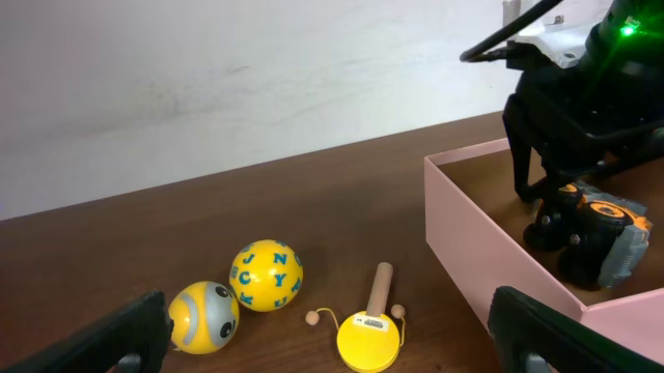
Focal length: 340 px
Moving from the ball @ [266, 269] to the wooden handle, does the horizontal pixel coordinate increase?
Yes.

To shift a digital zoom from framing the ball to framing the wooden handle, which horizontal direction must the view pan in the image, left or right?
Right.

